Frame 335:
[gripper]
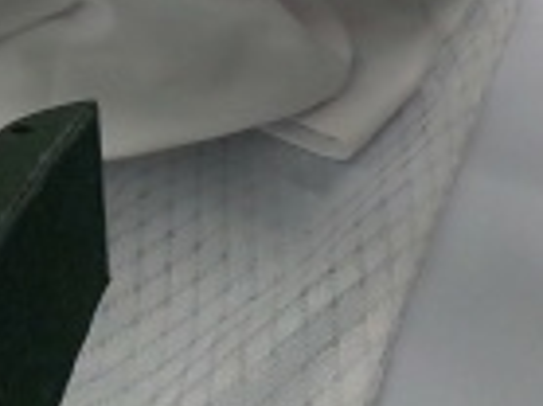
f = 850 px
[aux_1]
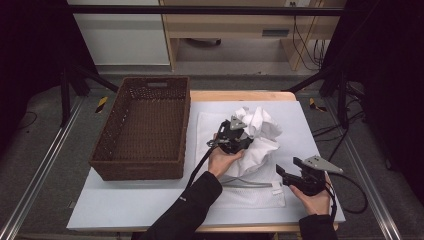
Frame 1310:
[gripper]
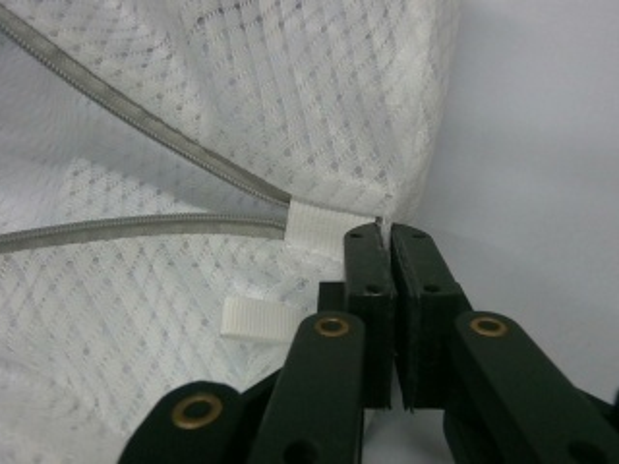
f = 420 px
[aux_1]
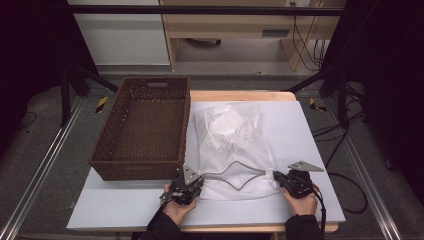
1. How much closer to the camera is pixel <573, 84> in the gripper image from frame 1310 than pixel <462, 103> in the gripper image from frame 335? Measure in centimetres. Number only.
7.2
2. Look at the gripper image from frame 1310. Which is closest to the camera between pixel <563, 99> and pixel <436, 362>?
pixel <436, 362>
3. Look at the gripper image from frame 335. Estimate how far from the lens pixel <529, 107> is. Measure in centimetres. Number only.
20.6
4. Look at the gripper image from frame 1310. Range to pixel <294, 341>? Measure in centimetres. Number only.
6.8
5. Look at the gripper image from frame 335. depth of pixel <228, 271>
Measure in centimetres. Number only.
18.6
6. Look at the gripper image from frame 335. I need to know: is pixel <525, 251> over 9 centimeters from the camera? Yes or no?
Yes
